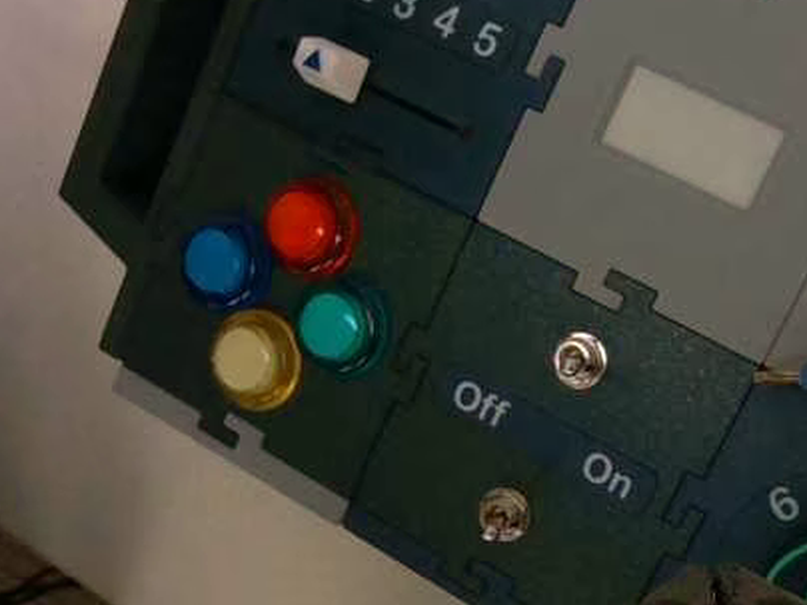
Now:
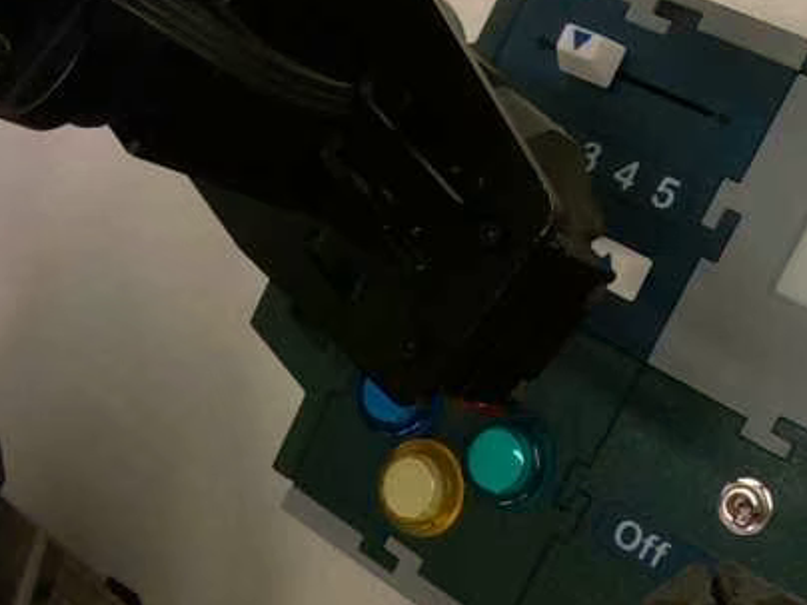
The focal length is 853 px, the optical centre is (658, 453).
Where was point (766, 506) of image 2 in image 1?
[599, 358]
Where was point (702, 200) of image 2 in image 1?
[525, 47]
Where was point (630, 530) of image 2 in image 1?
[469, 390]
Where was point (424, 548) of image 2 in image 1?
[264, 421]
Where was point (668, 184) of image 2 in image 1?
[489, 30]
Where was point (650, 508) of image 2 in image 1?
[487, 367]
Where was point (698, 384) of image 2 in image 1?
[529, 239]
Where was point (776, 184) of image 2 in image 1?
[600, 28]
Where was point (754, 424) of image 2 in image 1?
[585, 277]
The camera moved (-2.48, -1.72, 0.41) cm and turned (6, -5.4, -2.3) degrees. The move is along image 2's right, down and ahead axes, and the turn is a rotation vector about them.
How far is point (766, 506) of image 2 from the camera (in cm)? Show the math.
In image 1: (599, 358)
Lens distortion: small
Without the rotation = (599, 358) rotated by (-6, 5.4, 2.3) degrees = (682, 447)
Parallax in x = 682 - 766 = -84 px
Pixels from centre = 682 - 658 = 24 px
Depth = (focal length * move right - pixels from centre * move ahead) / parallax = (853 * (-2.48) - 24 * 0.41) / (-84) = (-2115.44 - 9.84) / (-84) = -2125.28 / (-84) = 25.3 cm
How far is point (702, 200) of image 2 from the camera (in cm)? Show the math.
In image 1: (525, 47)
Lens distortion: small
Without the rotation = (525, 47) rotated by (-6, 5.4, 2.3) degrees = (624, 152)
Parallax in x = 624 - 702 = -78 px
Pixels from centre = 624 - 658 = -34 px
Depth = (focal length * move right - pixels from centre * move ahead) / parallax = (853 * (-2.48) - (-34) * 0.41) / (-78) = (-2115.44 - (-13.94)) / (-78) = -2101.5 / (-78) = 26.9 cm
